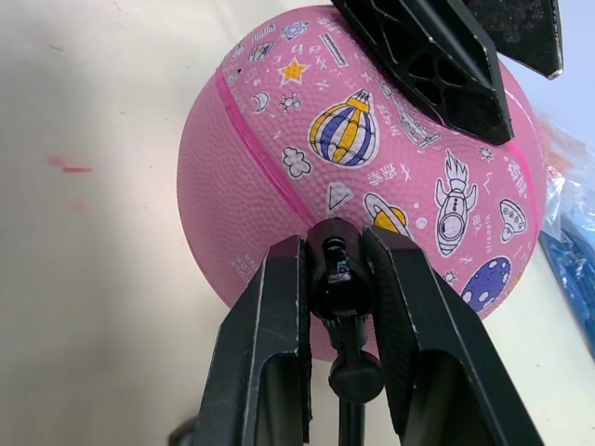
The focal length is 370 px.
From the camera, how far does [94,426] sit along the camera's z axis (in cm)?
16.5

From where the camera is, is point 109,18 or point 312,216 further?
point 109,18

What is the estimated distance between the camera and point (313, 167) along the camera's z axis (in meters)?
0.101

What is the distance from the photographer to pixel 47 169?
214 mm

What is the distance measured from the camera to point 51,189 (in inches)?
8.26

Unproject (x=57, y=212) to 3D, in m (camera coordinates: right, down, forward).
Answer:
(-0.137, -0.005, 0.205)

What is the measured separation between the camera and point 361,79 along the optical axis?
10.5 cm

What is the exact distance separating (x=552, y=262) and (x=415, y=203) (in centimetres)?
49.7

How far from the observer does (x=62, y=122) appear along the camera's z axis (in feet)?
0.772

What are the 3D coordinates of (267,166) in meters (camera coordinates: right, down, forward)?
(-0.009, -0.015, 0.104)

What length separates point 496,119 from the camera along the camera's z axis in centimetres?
10.7

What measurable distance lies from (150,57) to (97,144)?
0.377ft

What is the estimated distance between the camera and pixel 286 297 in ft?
0.231

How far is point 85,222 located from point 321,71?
0.569ft

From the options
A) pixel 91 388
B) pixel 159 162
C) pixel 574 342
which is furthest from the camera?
pixel 574 342

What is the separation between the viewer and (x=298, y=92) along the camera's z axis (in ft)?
0.342

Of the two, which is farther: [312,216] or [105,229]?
[105,229]

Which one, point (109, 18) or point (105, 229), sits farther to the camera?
point (109, 18)

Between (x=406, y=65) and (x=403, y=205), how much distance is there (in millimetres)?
41

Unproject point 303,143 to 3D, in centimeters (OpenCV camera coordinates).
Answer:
(0.2, -2.1, 10.1)

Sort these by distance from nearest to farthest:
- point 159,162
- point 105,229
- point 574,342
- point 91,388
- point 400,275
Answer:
point 400,275, point 91,388, point 105,229, point 159,162, point 574,342

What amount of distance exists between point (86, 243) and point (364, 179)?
17.5 cm
